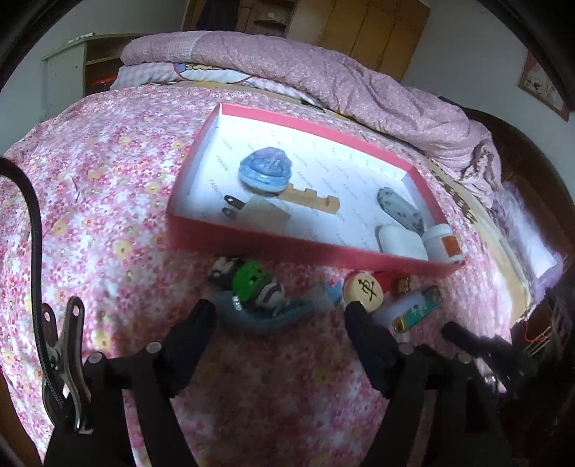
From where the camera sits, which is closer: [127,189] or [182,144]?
[127,189]

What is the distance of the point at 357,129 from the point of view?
46.0 centimetres

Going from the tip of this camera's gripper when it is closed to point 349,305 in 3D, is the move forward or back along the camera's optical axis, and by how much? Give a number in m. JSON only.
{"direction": "back", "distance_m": 0.024}

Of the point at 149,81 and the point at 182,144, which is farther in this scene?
the point at 149,81

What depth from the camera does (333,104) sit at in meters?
0.594

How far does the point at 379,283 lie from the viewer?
6.30 inches

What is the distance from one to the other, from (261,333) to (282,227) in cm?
6.5

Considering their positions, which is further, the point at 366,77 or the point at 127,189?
the point at 366,77

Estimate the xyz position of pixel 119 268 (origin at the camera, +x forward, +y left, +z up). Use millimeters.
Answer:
(114, 102, -14)

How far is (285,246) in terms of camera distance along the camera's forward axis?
5.13 inches

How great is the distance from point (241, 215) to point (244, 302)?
51 mm

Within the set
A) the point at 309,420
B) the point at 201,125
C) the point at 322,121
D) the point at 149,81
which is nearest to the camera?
the point at 309,420

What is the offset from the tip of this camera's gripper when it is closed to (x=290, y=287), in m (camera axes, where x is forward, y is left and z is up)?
(0.012, -0.009, 0.007)

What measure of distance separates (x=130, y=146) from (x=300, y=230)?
19.2cm

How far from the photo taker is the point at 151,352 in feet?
0.216

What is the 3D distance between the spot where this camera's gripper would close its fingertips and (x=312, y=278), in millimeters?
33

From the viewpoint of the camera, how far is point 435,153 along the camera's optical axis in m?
0.635

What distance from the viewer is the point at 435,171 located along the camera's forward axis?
1.913 ft

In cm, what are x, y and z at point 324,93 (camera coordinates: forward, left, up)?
(56.9, -14.9, 48.3)

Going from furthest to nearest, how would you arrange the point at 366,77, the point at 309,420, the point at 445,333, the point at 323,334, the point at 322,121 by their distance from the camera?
1. the point at 366,77
2. the point at 322,121
3. the point at 445,333
4. the point at 323,334
5. the point at 309,420

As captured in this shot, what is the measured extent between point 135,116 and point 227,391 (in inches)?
11.81

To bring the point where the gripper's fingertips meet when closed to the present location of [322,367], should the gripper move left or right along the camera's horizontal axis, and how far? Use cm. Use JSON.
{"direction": "right", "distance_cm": 2.8}

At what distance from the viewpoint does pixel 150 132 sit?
0.636ft

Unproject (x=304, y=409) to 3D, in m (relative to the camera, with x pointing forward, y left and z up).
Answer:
(0.101, -0.016, -0.095)

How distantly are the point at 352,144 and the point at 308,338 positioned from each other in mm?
241

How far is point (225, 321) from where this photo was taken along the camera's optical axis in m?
0.119

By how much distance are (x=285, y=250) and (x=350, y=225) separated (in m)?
0.086
